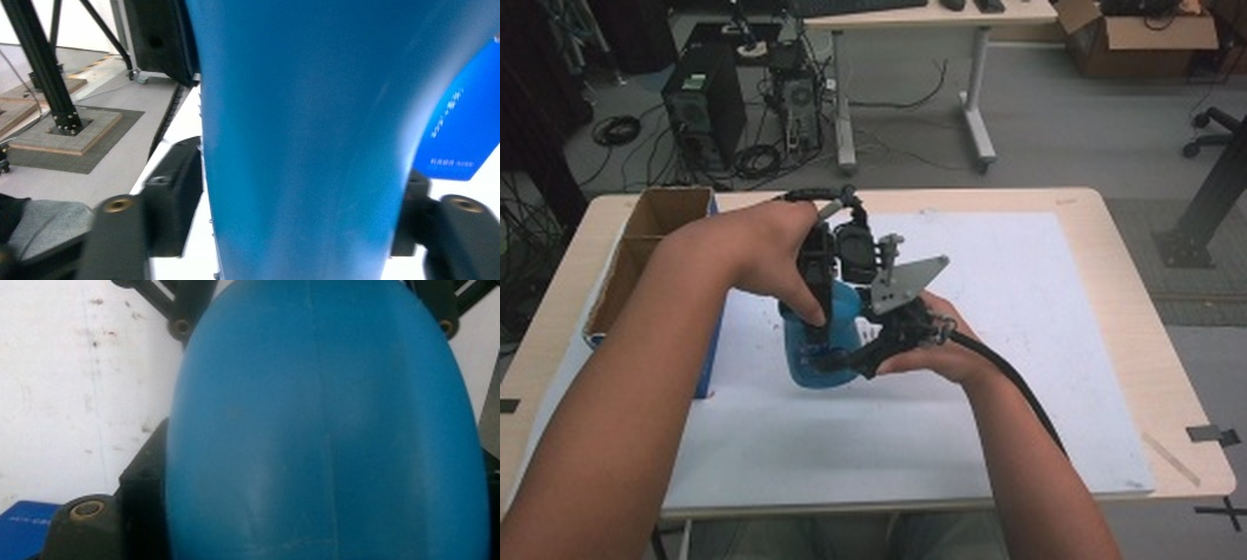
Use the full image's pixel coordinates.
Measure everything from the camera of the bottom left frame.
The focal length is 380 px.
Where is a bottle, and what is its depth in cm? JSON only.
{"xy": [323, 432], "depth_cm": 6.5}
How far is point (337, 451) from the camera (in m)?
0.064
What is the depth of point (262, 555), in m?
0.062
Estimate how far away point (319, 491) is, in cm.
6.3
